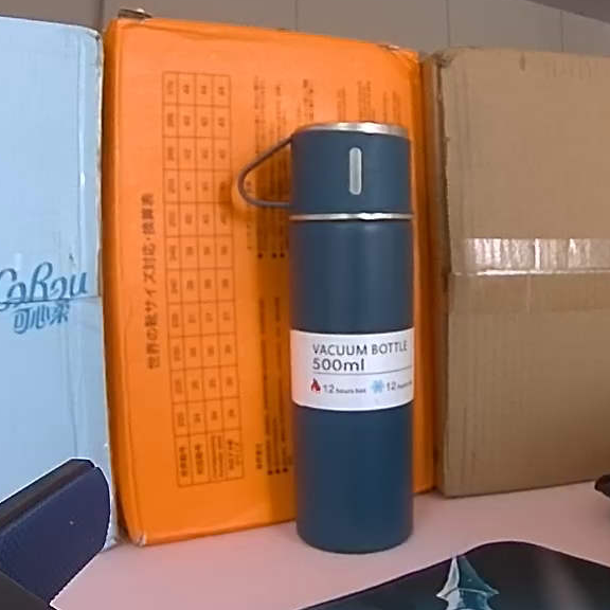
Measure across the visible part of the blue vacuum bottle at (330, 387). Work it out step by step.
Real size ≈ 22.7 cm
Edge pixels: (323, 124), (335, 551)
Apparent size = sqrt((335 - 323)^2 + (551 - 124)^2) = 427 px
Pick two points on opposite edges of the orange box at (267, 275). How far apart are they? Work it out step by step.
Real size ≈ 29.2 cm
Edge pixels: (258, 29), (276, 521)
Apparent size = sqrt((276 - 258)^2 + (521 - 29)^2) = 492 px
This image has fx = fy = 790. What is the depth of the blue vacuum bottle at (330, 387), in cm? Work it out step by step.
Depth = focal length * real size / apparent size = 790 * 22.7 / 427 = 42.0 cm
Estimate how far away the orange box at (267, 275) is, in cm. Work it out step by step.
Depth = focal length * real size / apparent size = 790 * 29.2 / 492 = 46.9 cm
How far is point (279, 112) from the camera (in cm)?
45.5
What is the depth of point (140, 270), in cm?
41.2
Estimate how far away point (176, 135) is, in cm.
42.1
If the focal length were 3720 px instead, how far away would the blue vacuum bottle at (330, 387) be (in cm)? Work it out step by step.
Depth = focal length * real size / apparent size = 3720 * 22.7 / 427 = 197.8 cm
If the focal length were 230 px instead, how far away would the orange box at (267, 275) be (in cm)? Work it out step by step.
Depth = focal length * real size / apparent size = 230 * 29.2 / 492 = 13.7 cm
